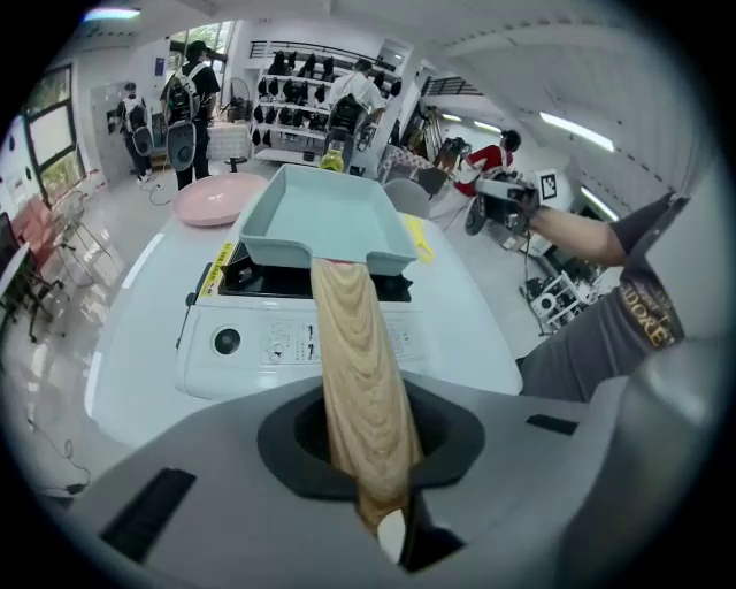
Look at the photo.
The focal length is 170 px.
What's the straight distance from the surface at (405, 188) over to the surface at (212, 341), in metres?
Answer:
1.134 m
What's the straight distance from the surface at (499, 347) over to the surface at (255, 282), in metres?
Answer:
0.500 m
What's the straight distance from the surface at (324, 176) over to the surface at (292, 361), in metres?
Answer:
0.309 m
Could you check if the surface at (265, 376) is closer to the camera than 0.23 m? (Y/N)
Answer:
Y
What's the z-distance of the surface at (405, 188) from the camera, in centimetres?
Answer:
95.5 cm
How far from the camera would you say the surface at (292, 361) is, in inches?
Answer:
5.5 in
